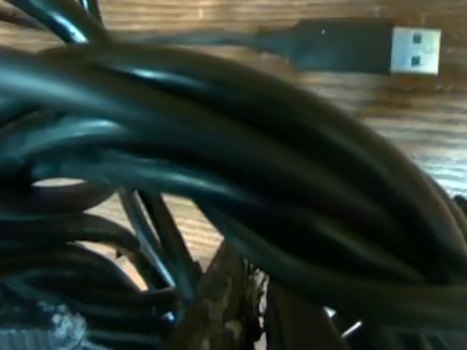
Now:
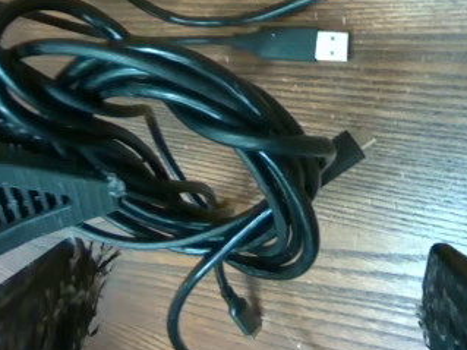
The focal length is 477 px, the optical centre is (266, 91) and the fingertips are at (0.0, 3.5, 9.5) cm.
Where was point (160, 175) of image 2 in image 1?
[153, 280]
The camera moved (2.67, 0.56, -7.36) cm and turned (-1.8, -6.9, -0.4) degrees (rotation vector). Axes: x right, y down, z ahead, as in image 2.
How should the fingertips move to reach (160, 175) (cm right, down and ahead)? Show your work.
In image 1: (153, 280)
Lens distortion: small
With the camera's turn undone = (153, 280) rotated by (1.8, 6.9, 0.4) degrees = (212, 259)
Parallax in y = 259 - 175 = 84 px
Pixels from centre = 259 - 91 = 168 px
Depth = (focal length · move down - pixels from centre · move ahead) / parallax = (477 · 0.56 - 168 · (-7.36)) / 84 = (267.12 - (-1236.48)) / 84 = 1503.6 / 84 = 17.9 cm
Right of the camera = (x - centre x) · depth / focal length = (160 - 266) · 17.9 / 477 = -4.0 cm
Down from the camera = (y - centre y) · depth / focal length = (175 - 91) · 17.9 / 477 = 3.2 cm
From the fingertips = (right, down, depth) - fingertips = (-4.0, 3.2, 17.9) - (0.0, 3.5, 9.5) = (-4.0, -0.3, 8.4) cm
Would the fingertips close on that exact spot? no
